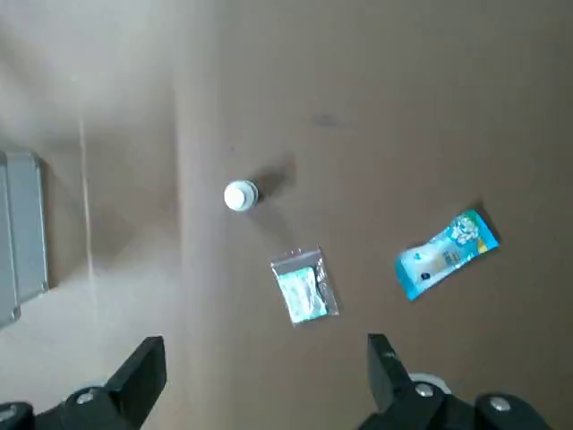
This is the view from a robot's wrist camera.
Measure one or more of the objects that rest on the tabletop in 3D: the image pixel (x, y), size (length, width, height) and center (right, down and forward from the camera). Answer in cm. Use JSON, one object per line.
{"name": "white bottle", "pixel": [242, 195], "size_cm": [4.3, 4.0, 9.7], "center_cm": [-6.7, -3.2, 54.5]}

